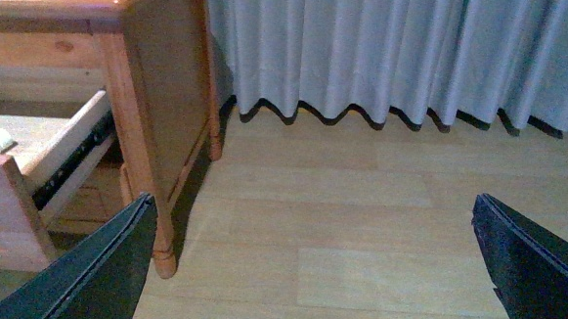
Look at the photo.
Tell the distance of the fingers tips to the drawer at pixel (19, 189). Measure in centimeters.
34.3
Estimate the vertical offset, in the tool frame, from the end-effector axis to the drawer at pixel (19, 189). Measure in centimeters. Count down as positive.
15.4
